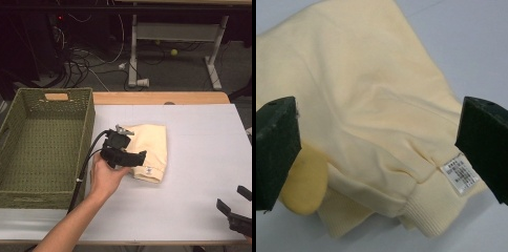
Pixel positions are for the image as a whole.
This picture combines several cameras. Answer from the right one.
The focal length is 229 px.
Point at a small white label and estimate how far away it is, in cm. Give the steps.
Pixel: (460, 174)
Edges: (450, 161), (471, 187)
Size in pixels = √((471 − 450)² + (187 − 161)²) = 33 px
Real size ≈ 2.0 cm
Distance from the camera = focal length × real size ÷ size in pixels = 229 × 2.0 ÷ 33 = 13.9 cm
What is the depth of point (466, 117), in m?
0.10
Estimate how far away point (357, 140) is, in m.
0.14
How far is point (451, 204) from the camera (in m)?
0.13
